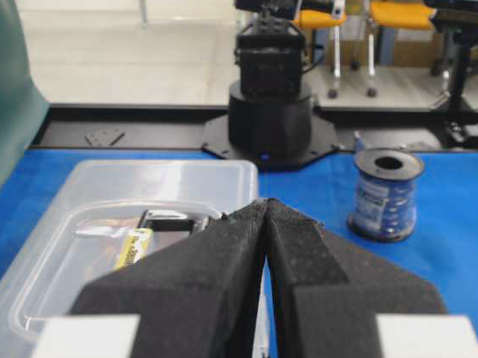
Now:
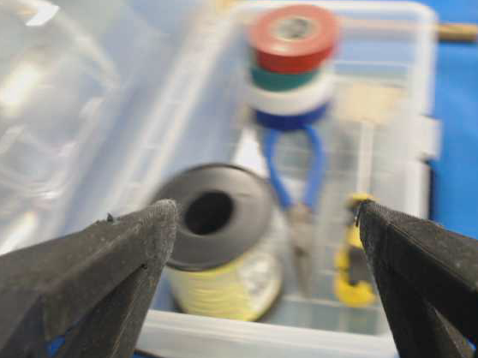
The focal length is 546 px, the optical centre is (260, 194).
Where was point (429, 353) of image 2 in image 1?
on the gripper
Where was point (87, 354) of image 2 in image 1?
on the gripper
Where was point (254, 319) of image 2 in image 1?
out of view
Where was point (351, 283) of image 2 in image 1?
out of view
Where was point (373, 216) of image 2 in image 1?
on the gripper
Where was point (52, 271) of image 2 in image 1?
on the gripper
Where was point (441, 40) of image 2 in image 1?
hidden
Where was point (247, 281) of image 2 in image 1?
out of view
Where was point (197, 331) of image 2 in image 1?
out of view
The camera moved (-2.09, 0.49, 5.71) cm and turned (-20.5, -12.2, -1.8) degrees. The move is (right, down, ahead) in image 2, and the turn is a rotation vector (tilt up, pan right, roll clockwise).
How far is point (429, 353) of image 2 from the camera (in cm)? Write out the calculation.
Match in image 1: it moves with the camera, so can't triangulate
Depth ≈ 12.4 cm
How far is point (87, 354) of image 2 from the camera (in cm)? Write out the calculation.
Match in image 1: it moves with the camera, so can't triangulate
Depth ≈ 12.6 cm
